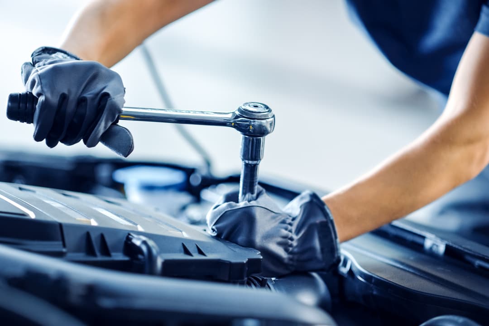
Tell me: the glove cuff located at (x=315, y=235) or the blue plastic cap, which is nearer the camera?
glove cuff
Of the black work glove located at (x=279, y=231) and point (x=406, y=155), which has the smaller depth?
black work glove located at (x=279, y=231)
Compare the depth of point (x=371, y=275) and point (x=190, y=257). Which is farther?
point (x=371, y=275)
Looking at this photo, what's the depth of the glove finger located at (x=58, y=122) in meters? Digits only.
0.938
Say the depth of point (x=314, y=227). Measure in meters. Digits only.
1.040
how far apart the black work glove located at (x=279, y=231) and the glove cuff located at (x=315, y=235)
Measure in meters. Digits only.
0.063
